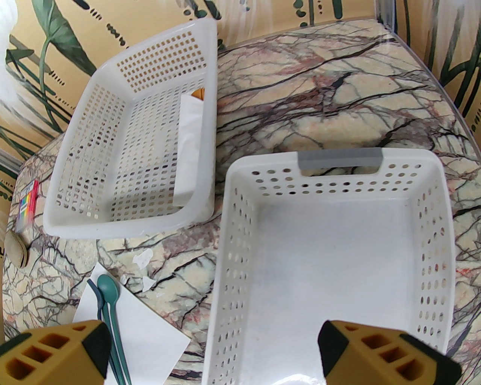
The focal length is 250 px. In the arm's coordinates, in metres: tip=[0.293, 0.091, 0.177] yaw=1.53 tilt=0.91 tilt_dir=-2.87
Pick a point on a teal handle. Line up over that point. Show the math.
Teal handle: at (112, 306)
Going straight down, the gripper lands at: (281, 298)
Offset right in the picture: about -0.234 m
Offset up in the picture: about -0.023 m
Picture right, in the arm's axes = (cos(yaw), sin(yaw)) = (cos(1.53), sin(1.53)) = (0.041, 0.999)
Picture up, in the arm's axes = (-sin(yaw), cos(yaw)) = (-0.999, 0.041)
Move = offset right * picture right + offset up * picture up = -0.234 * (0.041, 0.999) + (-0.023) * (-0.999, 0.041) = (0.013, -0.235) m
Target = tip + move = (0.293, 0.091) + (0.013, -0.235) = (0.306, -0.144) m
Length of the move = sqrt(0.013^2 + (-0.235)^2) = 0.235 m
Lined up before the move (within 0.02 m)? 0.235 >= 0.02, so no
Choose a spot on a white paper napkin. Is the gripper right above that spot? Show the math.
White paper napkin: at (154, 345)
Going straight down, the gripper lands at: (281, 298)
Offset right in the picture: about -0.160 m
Offset up in the picture: about -0.069 m
Picture right, in the arm's axes = (cos(yaw), sin(yaw)) = (cos(1.53), sin(1.53)) = (0.041, 0.999)
Picture up, in the arm's axes = (-sin(yaw), cos(yaw)) = (-0.999, 0.041)
Move = offset right * picture right + offset up * picture up = -0.160 * (0.041, 0.999) + (-0.069) * (-0.999, 0.041) = (0.062, -0.163) m
Target = tip + move = (0.293, 0.091) + (0.062, -0.163) = (0.355, -0.072) m
Length of the move = sqrt(0.062^2 + (-0.163)^2) = 0.174 m
Lined up (within 0.02 m)? 0.174 >= 0.02, so no
